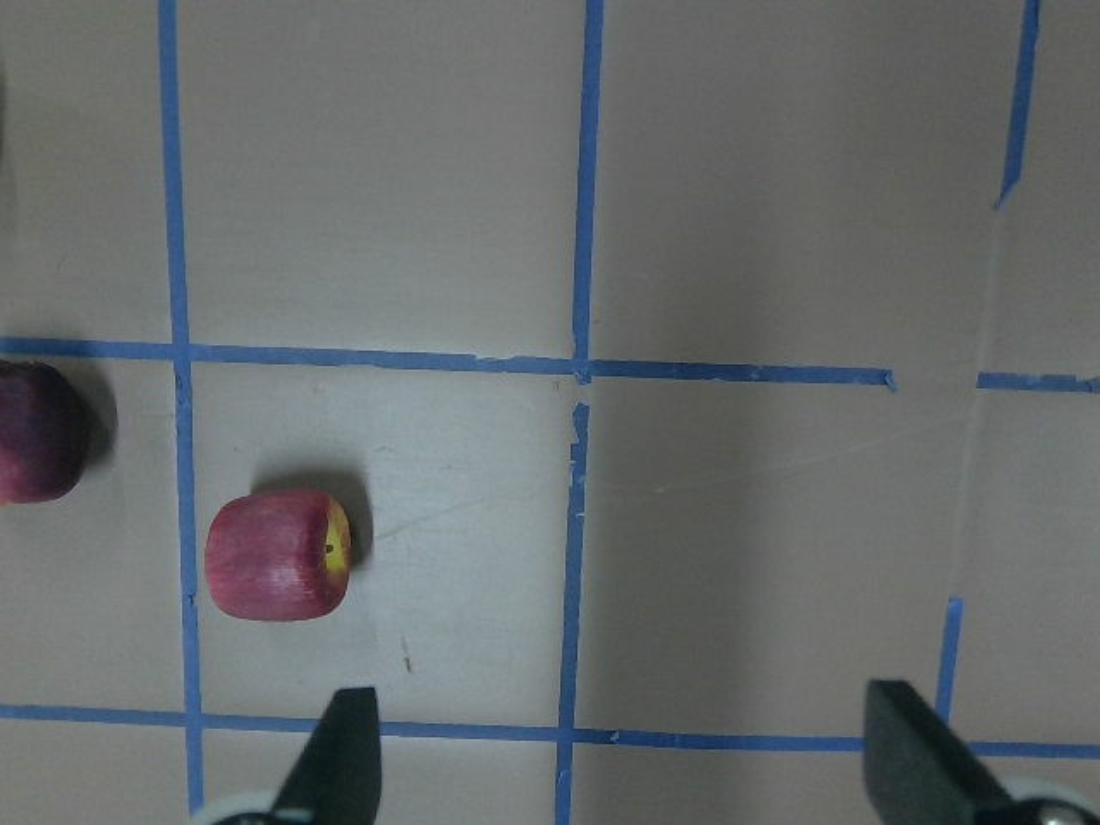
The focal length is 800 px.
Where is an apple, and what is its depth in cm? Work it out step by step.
Location: (277, 545)
Opposite edges: (205, 554), (349, 554)
Size in pixels = 349 − 205 = 144 px
Actual size ≈ 7.8 cm
Distance = focal length × actual size ÷ size in pixels = 800 × 7.8 ÷ 144 = 43.3 cm
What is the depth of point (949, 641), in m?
0.50
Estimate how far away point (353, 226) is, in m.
0.47
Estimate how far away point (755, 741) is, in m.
0.52
